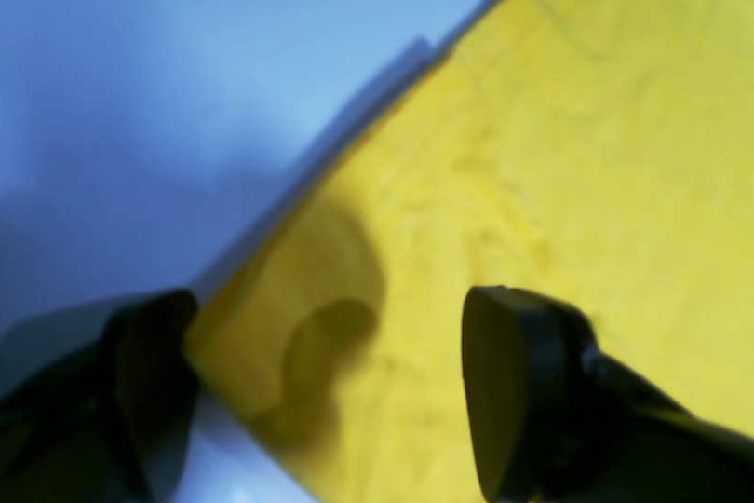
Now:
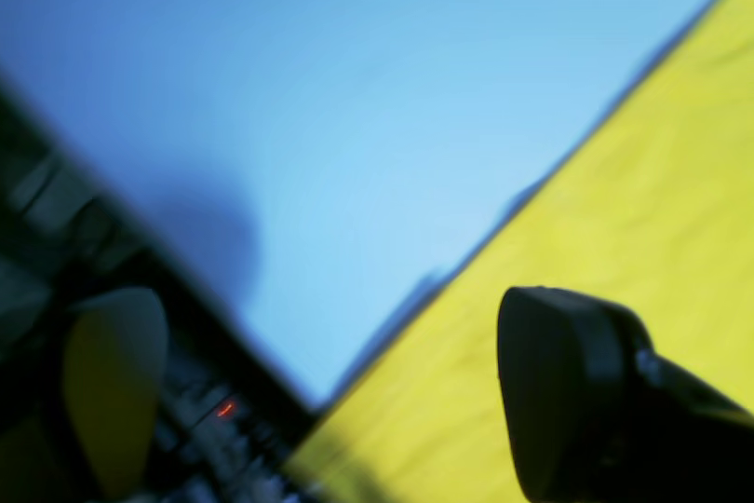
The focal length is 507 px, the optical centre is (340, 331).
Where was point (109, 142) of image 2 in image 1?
out of view
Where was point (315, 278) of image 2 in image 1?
out of view
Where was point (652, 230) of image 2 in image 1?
[430, 379]
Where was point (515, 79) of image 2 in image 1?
[227, 56]
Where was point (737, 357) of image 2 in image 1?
out of view
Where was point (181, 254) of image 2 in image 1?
out of view
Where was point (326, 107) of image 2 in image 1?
out of view
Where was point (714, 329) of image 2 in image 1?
out of view
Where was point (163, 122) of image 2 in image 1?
out of view
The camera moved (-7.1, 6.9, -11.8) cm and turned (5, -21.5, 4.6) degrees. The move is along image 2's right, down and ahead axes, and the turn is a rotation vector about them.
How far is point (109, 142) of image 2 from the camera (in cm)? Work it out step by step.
Same point in image 1: out of view, so can't triangulate
Depth by eye ≈ 23.5 cm
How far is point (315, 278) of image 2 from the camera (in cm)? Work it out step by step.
Same point in image 1: out of view, so can't triangulate
Depth by eye ≈ 22.6 cm
